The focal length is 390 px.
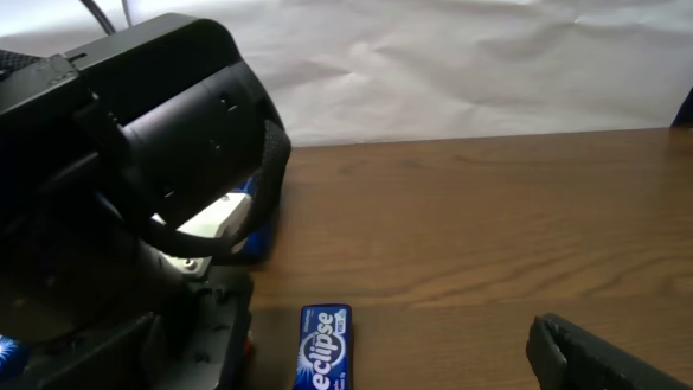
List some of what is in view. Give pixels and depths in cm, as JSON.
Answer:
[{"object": "mint pack", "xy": [325, 351], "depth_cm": 26.6}]

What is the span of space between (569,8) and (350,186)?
0.395 meters

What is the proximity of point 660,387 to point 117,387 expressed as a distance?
0.094 metres

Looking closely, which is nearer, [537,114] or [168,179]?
[168,179]

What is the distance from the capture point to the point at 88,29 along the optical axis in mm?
526

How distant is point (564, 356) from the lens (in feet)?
0.254

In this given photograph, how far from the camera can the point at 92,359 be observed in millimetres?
70

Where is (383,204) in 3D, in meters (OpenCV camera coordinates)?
(0.044, 0.011, 0.466)

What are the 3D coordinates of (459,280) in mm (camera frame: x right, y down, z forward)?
(102, 77, 349)

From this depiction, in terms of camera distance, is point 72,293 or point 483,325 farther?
point 483,325

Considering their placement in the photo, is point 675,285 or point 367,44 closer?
point 675,285

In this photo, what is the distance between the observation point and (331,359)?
0.259 metres

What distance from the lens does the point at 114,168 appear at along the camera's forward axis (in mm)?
123

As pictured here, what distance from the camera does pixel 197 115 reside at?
134mm

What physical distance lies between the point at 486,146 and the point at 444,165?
97 millimetres

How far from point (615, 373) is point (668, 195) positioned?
51.2cm

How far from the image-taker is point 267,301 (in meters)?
0.340

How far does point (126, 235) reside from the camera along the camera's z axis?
5.76 inches
